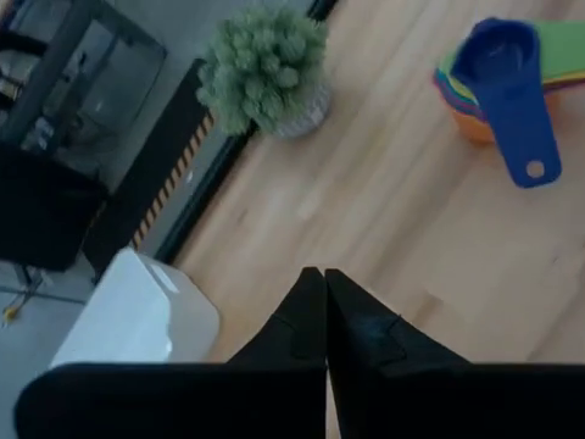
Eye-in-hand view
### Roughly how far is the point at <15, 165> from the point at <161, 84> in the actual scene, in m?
1.00 meters

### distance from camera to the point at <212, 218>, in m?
0.52 meters

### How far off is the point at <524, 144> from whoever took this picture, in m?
0.27 meters

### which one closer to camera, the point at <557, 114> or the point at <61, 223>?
the point at <557, 114>

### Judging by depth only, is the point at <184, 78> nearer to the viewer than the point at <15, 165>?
no

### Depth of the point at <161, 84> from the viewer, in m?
2.60 meters

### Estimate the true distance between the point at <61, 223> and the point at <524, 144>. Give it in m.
2.56 meters

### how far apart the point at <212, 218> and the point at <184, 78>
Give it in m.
2.16 meters

